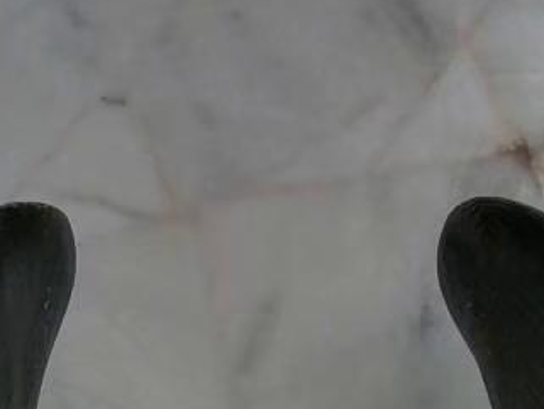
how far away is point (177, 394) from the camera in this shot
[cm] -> 69.2 centimeters
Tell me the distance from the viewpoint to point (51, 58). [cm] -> 81.5 centimeters
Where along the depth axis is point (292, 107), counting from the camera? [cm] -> 79.6 centimeters
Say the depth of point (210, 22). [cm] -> 83.0 centimeters
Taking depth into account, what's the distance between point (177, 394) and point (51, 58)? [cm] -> 42.5 centimeters
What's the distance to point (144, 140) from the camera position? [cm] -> 78.4 centimeters
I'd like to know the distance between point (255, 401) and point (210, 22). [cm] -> 44.2 centimeters
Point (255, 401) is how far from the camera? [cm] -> 69.0 centimeters
